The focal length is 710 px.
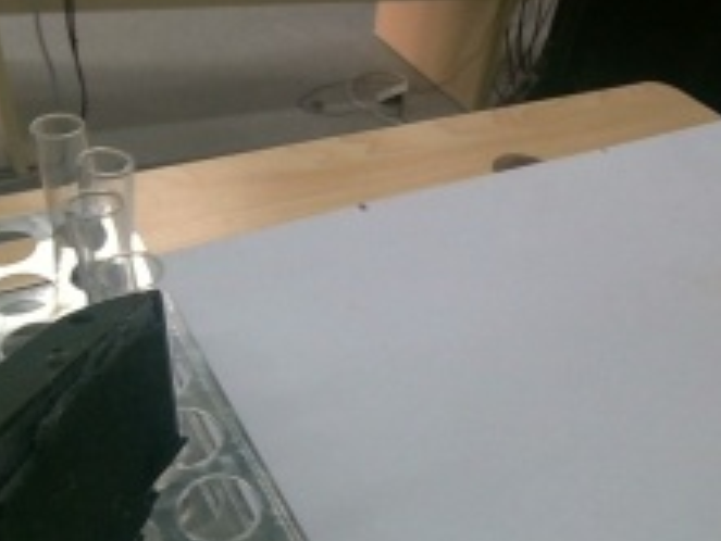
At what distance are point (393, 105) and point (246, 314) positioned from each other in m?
1.74

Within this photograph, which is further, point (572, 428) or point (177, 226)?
point (177, 226)

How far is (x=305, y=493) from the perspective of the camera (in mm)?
255

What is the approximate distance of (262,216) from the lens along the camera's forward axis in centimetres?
41.9

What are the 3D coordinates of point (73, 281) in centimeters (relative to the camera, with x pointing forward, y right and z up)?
(22.5, -8.7, -0.4)

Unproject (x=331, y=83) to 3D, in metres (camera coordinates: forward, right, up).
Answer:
(2.055, -0.078, 0.532)

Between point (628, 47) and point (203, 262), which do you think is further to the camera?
point (628, 47)

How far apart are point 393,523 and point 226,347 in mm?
106

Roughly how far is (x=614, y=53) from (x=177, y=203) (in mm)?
1283

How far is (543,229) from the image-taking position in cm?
40.6

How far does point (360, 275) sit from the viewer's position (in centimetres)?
35.6

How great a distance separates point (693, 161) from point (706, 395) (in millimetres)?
243

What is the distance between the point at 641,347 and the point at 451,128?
25.2 centimetres

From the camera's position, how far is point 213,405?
19.5 cm

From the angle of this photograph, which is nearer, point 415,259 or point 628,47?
point 415,259

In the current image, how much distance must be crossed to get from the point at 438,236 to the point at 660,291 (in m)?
0.13

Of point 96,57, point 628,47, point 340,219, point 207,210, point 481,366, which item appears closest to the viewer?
point 481,366

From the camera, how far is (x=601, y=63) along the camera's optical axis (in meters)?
1.47

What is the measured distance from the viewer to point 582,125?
1.841 ft

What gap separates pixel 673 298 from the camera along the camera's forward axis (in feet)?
1.22

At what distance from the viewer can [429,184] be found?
1.532 ft

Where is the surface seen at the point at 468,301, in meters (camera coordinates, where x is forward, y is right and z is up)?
(0.350, 0.054, -0.016)

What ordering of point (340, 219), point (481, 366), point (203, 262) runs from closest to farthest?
1. point (481, 366)
2. point (203, 262)
3. point (340, 219)
